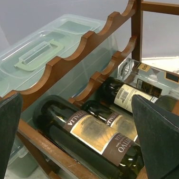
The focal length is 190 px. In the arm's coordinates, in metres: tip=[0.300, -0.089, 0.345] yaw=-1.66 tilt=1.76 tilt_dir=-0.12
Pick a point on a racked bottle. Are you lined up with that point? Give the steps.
Racked bottle: pixel (93, 136)
Going straight down, the gripper lands at: (94, 170)
Gap right in the picture ≈ -0.001 m
Gap up in the picture ≈ 0.053 m
Picture right, in the arm's axes = (cos(yaw), sin(yaw)) = (cos(-1.66), sin(-1.66)) = (-0.089, -0.996)
Picture up, in the arm's axes = (-sin(yaw), cos(yaw)) = (0.996, -0.089)
Move = gap right · picture right + gap up · picture up = -0.001 · (-0.089, -0.996) + 0.053 · (0.996, -0.089) = (0.053, -0.004) m
New position = tip + move = (0.300, -0.089) + (0.053, -0.004) = (0.353, -0.093) m
Distance to move = √(0.053² + (-0.004)²) = 0.053 m
Lined up (within 0.02 m)? 0.053 ≥ 0.02, so no
